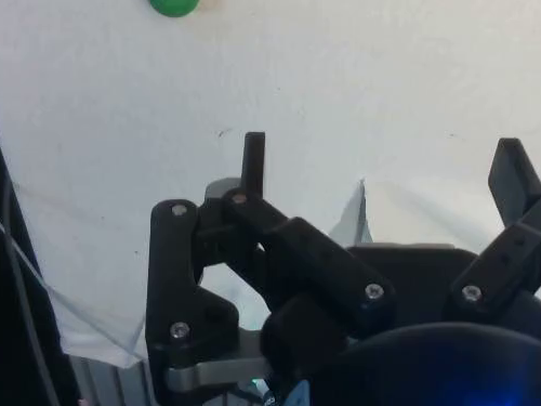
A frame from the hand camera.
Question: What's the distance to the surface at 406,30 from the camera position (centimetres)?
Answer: approx. 57.5 centimetres

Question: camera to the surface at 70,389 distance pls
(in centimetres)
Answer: approx. 100.0 centimetres

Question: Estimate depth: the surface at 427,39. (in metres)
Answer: approx. 0.580 metres

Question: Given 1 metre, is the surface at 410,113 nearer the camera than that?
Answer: yes

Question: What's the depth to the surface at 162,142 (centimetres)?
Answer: approx. 67.1 centimetres

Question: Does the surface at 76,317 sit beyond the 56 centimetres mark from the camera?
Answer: yes

